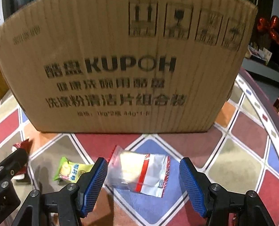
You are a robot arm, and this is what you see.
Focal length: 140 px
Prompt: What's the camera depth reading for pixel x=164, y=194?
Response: about 11.1 cm

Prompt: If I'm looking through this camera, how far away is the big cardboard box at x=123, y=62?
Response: about 9.1 cm

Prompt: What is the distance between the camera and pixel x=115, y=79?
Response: about 10.1 cm

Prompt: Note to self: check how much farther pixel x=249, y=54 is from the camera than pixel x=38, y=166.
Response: about 128.5 cm

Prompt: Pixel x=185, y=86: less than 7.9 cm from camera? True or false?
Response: false

